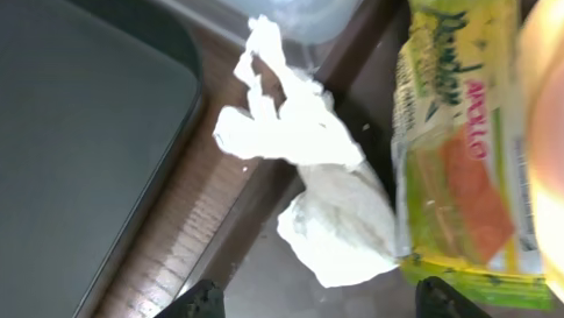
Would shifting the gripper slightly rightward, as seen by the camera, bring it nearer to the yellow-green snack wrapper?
yes
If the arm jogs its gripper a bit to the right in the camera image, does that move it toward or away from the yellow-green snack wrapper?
toward
